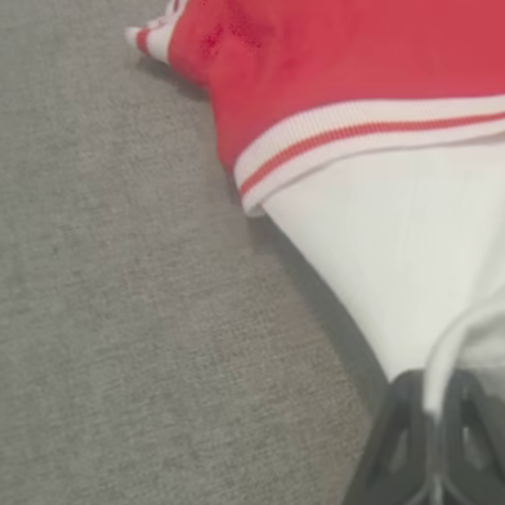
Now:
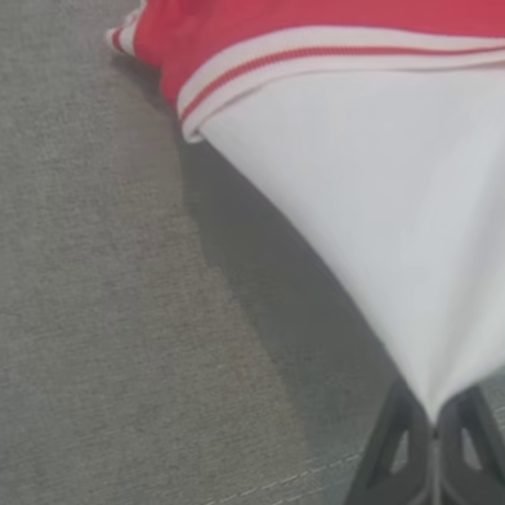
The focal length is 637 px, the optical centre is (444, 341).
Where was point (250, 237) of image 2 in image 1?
[371, 385]
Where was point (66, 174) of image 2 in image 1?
[124, 325]
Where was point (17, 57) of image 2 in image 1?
[70, 187]
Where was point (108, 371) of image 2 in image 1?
out of view
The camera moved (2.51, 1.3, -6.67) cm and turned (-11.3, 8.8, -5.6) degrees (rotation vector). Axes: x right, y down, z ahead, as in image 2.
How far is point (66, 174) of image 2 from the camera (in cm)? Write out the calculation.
Same point in image 1: (124, 325)
Lens distortion: too large to triangulate
Depth by eye ≈ 19.4 cm
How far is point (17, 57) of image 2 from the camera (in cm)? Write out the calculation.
Same point in image 1: (70, 187)
Lens distortion: too large to triangulate
Depth by eye ≈ 19.8 cm
